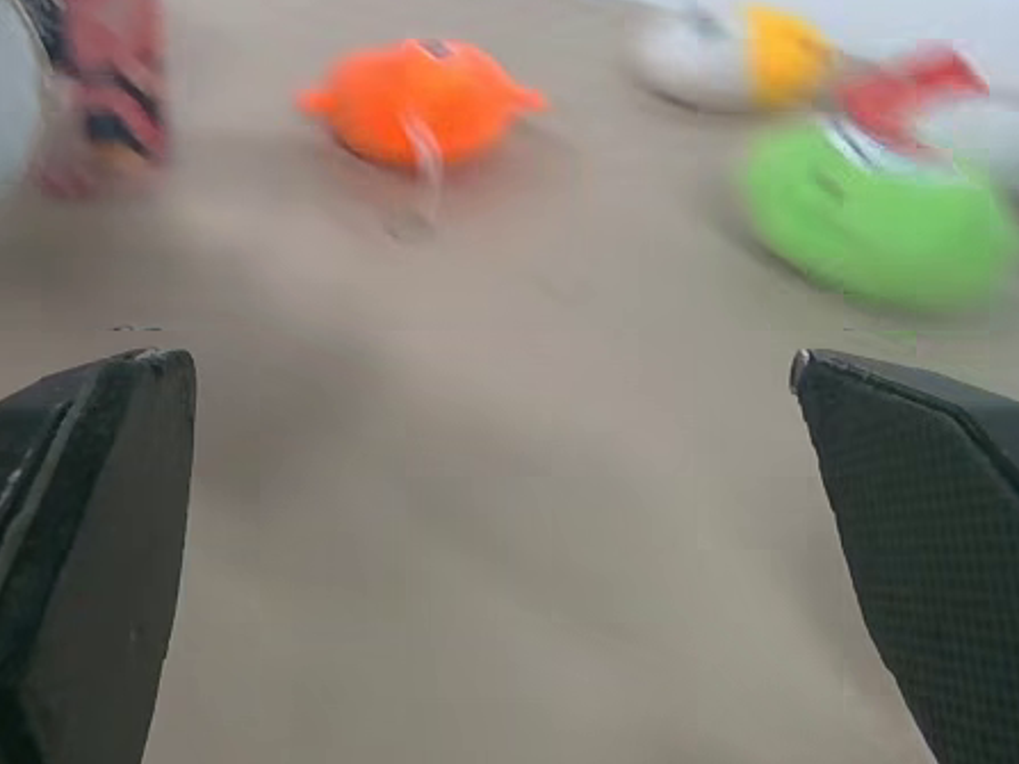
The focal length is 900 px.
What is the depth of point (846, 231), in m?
0.330
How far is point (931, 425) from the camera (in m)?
0.076
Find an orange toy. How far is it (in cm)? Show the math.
Position in the image: (413, 94)
Edge pixels: (302, 103), (543, 103)
Size in pixels = 543 − 302 = 241 px
Physical size ≈ 11.3 cm
Depth = focal length × physical size / size in pixels = 900 × 11.3 / 241 = 42.2 cm
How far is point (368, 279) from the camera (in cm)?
32.3
